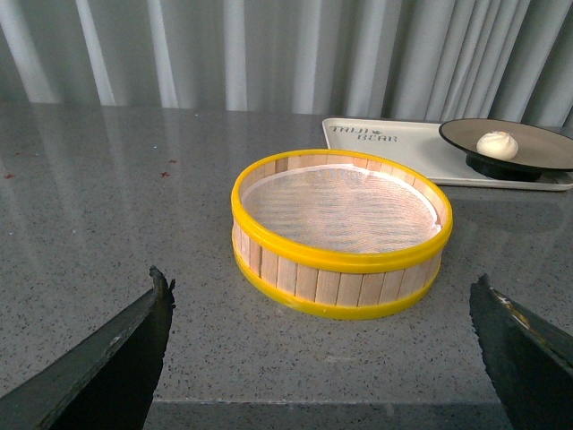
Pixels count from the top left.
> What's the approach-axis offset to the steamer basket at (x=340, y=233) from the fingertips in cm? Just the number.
23.3
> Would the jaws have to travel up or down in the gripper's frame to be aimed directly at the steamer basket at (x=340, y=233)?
down
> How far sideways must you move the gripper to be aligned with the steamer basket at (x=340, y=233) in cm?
4.7 to the right
